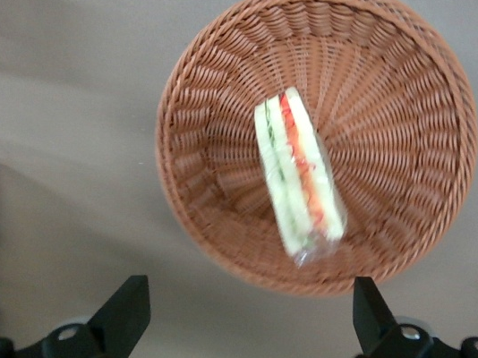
Please identify which of the basket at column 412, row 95 and the sandwich is closest to the gripper fingertips. Return JSON. Answer: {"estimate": "sandwich"}
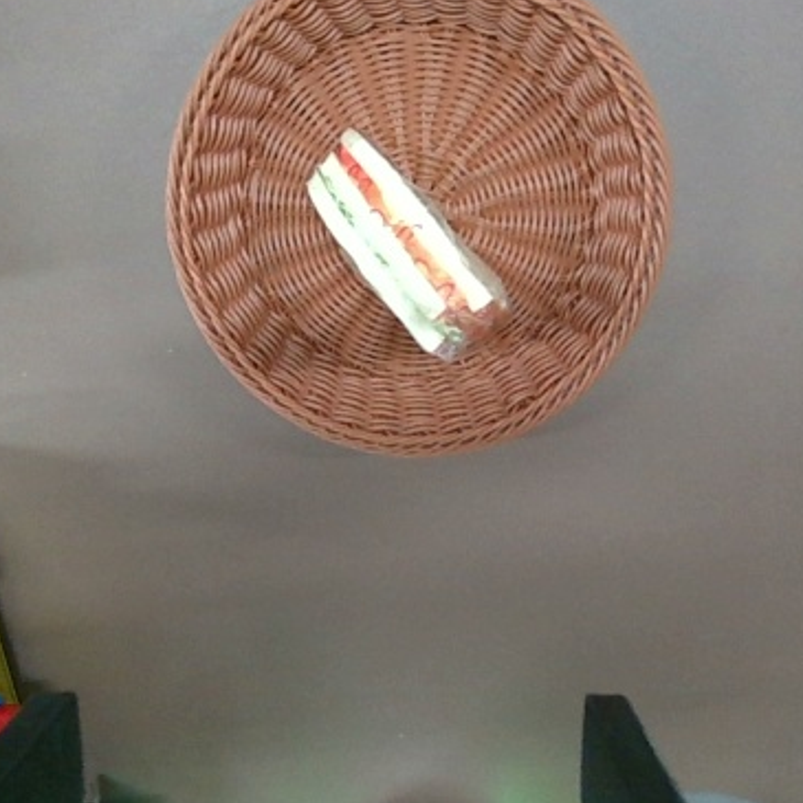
Please identify which of the sandwich and the round reddish-brown basket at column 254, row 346 is closest to the gripper fingertips. Return JSON. Answer: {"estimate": "sandwich"}
